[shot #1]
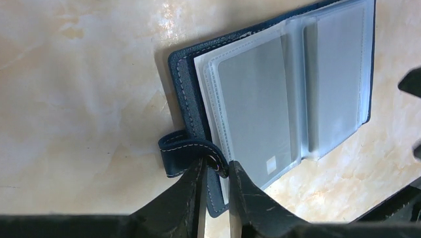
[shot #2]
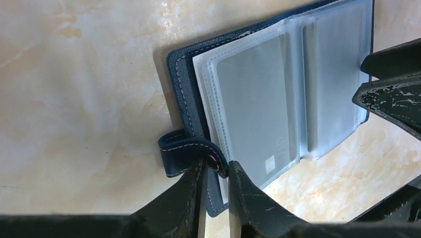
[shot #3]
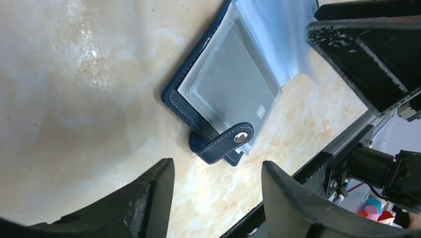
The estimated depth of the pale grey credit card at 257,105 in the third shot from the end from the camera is 6.2 inches.
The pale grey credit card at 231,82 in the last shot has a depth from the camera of 7.4 inches.
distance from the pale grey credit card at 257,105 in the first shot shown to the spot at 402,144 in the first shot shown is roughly 9.0 inches
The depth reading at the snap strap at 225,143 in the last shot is 7.1 inches.
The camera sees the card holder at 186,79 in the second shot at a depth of 5.2 inches.
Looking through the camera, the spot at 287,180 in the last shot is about 4.4 inches away.
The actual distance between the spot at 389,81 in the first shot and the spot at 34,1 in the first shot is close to 10.2 inches.
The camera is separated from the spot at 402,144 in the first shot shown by 11.6 inches.
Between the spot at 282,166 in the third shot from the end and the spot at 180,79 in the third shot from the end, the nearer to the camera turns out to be the spot at 180,79 in the third shot from the end.
